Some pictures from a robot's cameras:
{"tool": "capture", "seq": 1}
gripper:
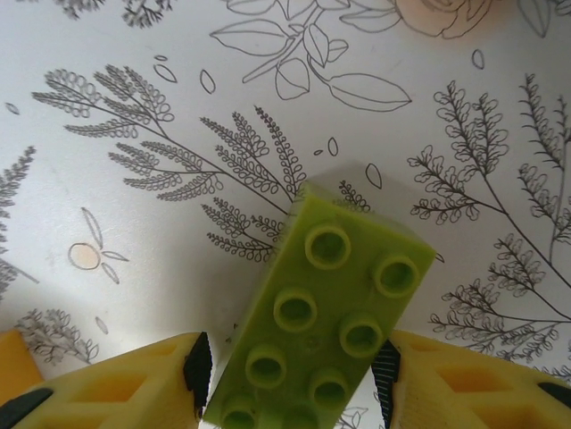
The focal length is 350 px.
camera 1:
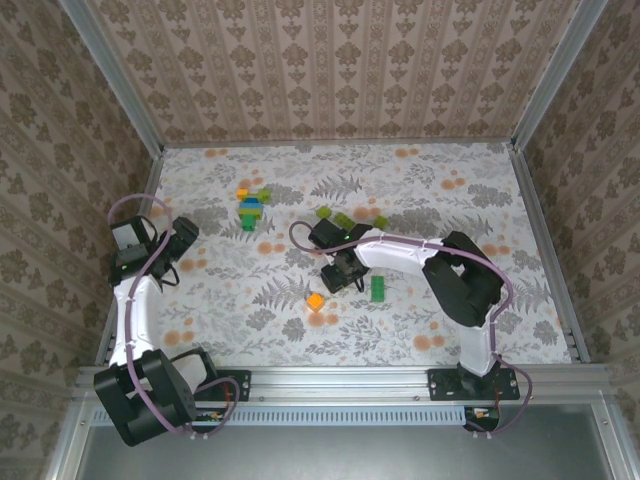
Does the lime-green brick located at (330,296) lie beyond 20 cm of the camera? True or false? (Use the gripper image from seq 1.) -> false
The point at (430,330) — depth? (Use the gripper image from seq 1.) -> 10.2 cm
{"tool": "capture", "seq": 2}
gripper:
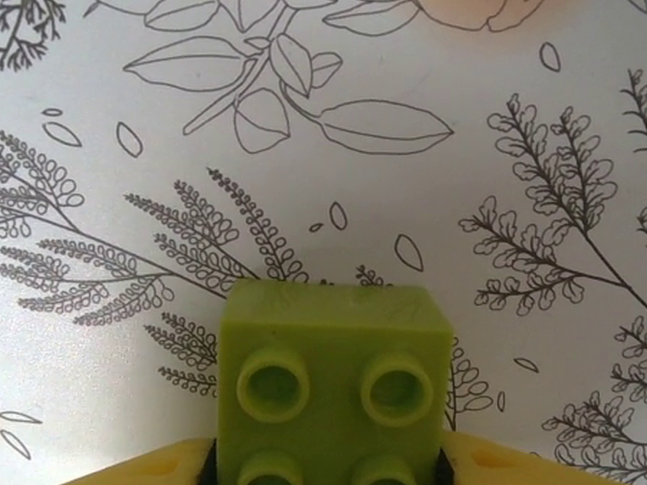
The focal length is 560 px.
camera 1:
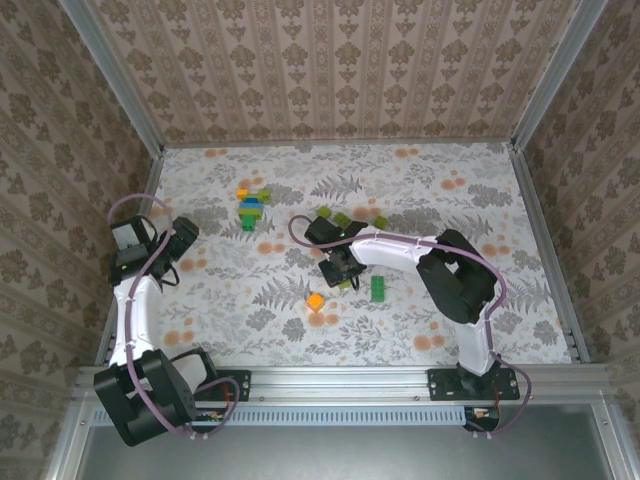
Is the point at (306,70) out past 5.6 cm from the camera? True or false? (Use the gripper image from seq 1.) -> true
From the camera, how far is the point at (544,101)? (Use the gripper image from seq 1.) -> 8.6 cm
